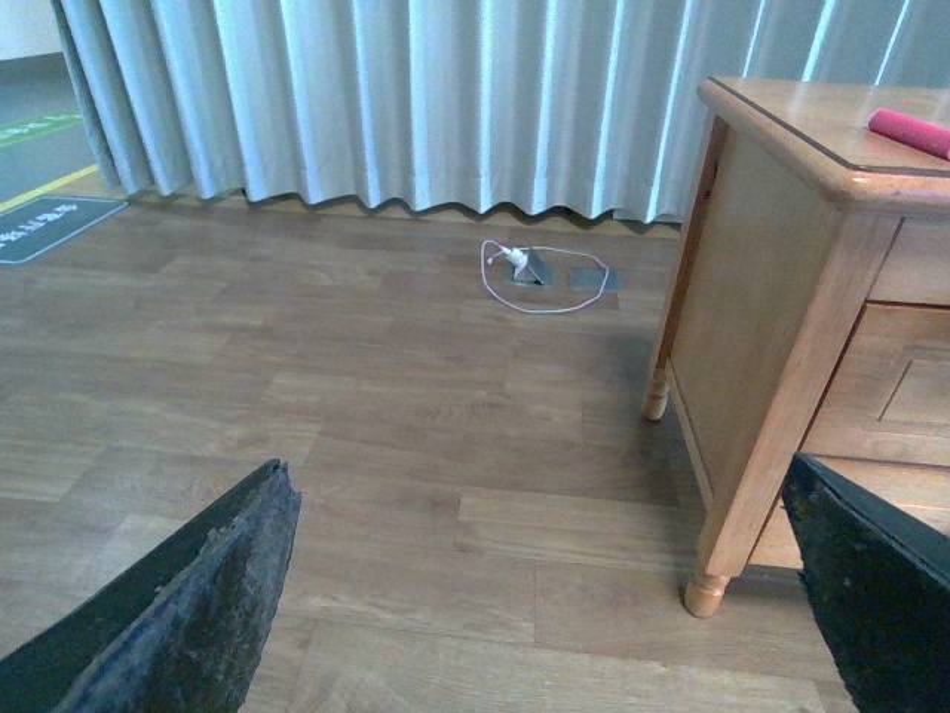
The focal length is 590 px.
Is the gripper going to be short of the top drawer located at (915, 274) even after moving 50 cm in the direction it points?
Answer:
no
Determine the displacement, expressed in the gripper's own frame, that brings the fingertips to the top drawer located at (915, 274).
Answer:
right by 30.3 cm; down by 8.5 cm; forward by 31.3 cm
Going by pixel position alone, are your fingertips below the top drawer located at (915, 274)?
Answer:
yes
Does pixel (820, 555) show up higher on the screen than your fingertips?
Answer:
no
